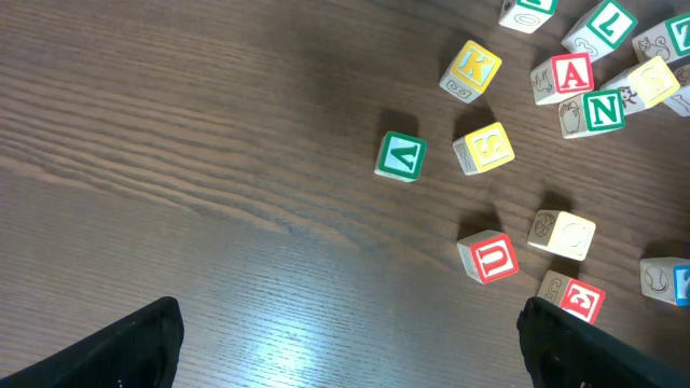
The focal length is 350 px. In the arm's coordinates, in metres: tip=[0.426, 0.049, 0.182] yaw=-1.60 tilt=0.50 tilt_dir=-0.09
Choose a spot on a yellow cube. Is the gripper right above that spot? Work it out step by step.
Yellow cube: at (482, 149)
Spot straight below the gripper: (337, 247)
Gap right in the picture ≈ 0.106 m
Gap up in the picture ≈ 0.076 m
Picture right, in the arm's axes = (cos(yaw), sin(yaw)) = (cos(-1.60), sin(-1.60)) = (-0.029, -1.000)
Picture up, in the arm's axes = (-sin(yaw), cos(yaw)) = (1.000, -0.029)
Move = gap right * picture right + gap up * picture up = 0.106 * (-0.029, -1.000) + 0.076 * (1.000, -0.029) = (0.073, -0.108) m
Target = tip + move = (0.426, 0.049) + (0.073, -0.108) = (0.499, -0.059) m
Length of the move = sqrt(0.073^2 + (-0.108)^2) = 0.130 m
Lined up (within 0.02 m)? 0.130 >= 0.02, so no
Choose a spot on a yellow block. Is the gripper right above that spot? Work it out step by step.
Yellow block: at (475, 66)
Spot straight below the gripper: (337, 247)
Gap right in the picture ≈ 0.101 m
Gap up in the picture ≈ 0.139 m
Picture right, in the arm's axes = (cos(yaw), sin(yaw)) = (cos(-1.60), sin(-1.60)) = (-0.029, -1.000)
Picture up, in the arm's axes = (-sin(yaw), cos(yaw)) = (1.000, -0.029)
Move = gap right * picture right + gap up * picture up = 0.101 * (-0.029, -1.000) + 0.139 * (1.000, -0.029) = (0.136, -0.105) m
Target = tip + move = (0.426, 0.049) + (0.136, -0.105) = (0.562, -0.056) m
Length of the move = sqrt(0.136^2 + (-0.105)^2) = 0.172 m
Lined up (within 0.02 m)? 0.172 >= 0.02, so no
